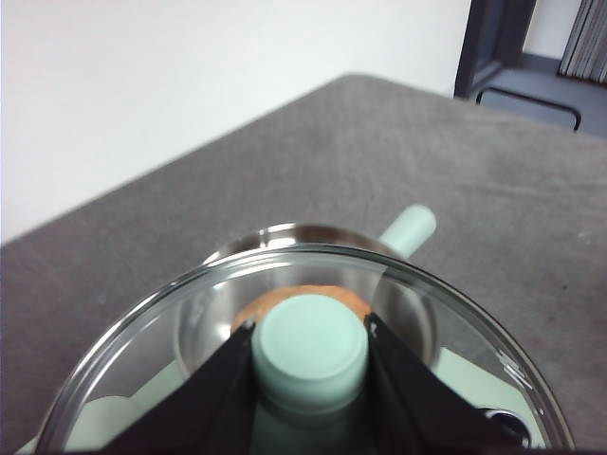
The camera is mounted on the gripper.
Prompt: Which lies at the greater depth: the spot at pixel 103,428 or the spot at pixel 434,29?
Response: spot at pixel 434,29

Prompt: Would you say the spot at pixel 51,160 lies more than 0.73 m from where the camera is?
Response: No.

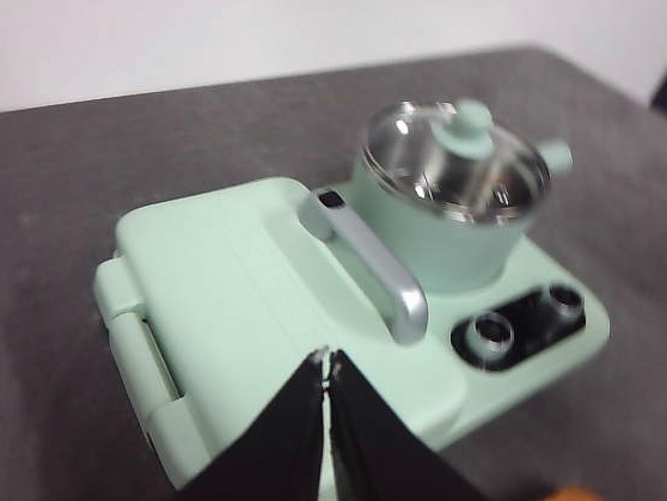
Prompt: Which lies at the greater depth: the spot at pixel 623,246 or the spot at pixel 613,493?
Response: spot at pixel 623,246

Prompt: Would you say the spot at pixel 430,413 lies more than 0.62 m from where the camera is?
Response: No.

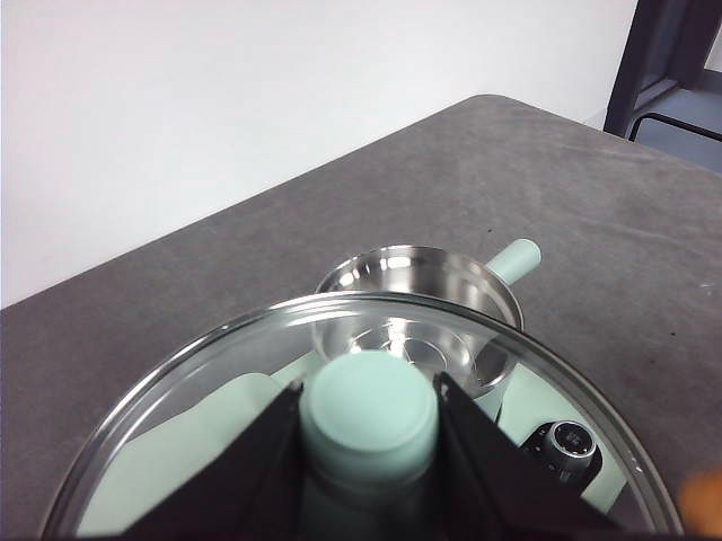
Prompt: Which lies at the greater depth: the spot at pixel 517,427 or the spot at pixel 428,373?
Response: spot at pixel 517,427

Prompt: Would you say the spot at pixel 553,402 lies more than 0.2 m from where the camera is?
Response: Yes.

